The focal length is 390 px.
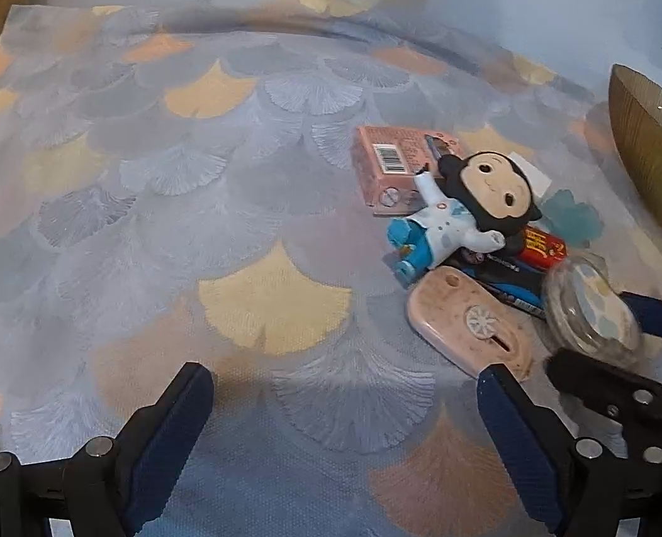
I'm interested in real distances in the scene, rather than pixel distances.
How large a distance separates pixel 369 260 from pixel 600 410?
0.111 meters

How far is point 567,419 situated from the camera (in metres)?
0.129

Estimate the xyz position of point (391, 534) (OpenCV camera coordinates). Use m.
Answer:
(0.018, 0.083, 0.099)

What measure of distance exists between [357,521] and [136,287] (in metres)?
0.114

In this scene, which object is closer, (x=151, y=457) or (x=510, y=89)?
(x=151, y=457)

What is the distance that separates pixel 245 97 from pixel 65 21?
0.226 meters

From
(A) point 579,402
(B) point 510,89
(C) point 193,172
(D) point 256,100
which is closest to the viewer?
(A) point 579,402

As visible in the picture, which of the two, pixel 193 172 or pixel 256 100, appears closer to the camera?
pixel 193 172

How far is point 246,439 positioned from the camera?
0.365 feet

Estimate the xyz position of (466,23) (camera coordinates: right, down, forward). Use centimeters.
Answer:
(13.5, -24.7, 31.6)

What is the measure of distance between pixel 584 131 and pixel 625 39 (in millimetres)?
179

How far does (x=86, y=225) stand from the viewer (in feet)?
0.477

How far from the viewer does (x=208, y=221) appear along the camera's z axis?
0.157m

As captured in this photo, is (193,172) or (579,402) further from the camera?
(193,172)

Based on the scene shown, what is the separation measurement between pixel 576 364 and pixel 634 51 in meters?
0.434

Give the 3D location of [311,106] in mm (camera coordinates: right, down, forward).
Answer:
(-11, -90, 202)

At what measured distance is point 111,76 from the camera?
0.213 metres

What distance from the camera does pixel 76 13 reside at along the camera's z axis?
0.231m

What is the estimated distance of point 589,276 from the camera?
0.140 meters

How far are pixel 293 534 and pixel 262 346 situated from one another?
6.4 centimetres

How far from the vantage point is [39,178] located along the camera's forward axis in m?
0.156

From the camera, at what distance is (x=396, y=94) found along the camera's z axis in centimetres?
21.8

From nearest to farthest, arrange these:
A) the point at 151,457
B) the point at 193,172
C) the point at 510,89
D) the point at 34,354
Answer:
the point at 151,457 < the point at 34,354 < the point at 193,172 < the point at 510,89
